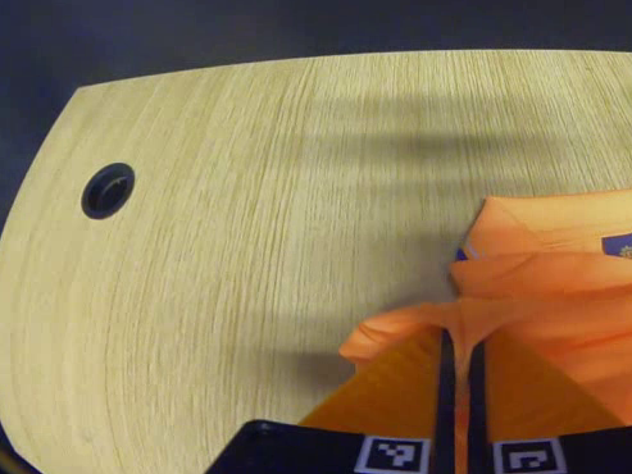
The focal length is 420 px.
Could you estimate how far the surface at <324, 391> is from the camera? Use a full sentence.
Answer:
The camera is separated from the surface at <324, 391> by 19.2 cm.
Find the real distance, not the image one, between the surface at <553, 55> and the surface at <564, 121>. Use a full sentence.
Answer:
The direct distance between the surface at <553, 55> and the surface at <564, 121> works out to 7.7 cm.
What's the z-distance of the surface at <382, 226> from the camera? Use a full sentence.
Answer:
From the viewpoint of this photo, the surface at <382, 226> is 22.1 cm away.
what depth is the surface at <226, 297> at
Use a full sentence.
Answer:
The camera sees the surface at <226, 297> at a depth of 22.6 cm.
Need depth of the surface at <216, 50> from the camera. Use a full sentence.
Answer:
The surface at <216, 50> has a depth from the camera of 31.9 cm.
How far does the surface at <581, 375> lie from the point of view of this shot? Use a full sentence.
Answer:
In camera coordinates, the surface at <581, 375> has a depth of 14.6 cm.
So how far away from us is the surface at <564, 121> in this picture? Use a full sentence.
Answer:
The distance from the camera to the surface at <564, 121> is 22.4 cm.
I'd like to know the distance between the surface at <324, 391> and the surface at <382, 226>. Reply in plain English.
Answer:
Straight-line distance, the surface at <324, 391> to the surface at <382, 226>: 10.4 cm.
